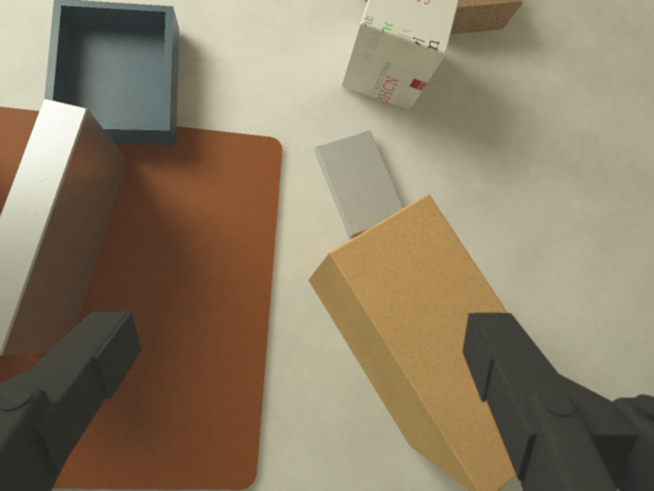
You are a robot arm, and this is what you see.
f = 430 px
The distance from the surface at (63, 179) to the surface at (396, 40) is 0.20 m.
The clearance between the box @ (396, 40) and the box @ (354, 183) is 0.03 m.
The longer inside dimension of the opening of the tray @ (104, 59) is 0.08 m.
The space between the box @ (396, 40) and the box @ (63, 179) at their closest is 0.16 m.
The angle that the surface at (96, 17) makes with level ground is 90 degrees.
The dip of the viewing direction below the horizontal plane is 75 degrees.
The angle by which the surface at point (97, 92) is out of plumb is 90 degrees.
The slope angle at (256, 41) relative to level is 0 degrees.
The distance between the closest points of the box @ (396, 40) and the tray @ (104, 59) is 0.11 m.
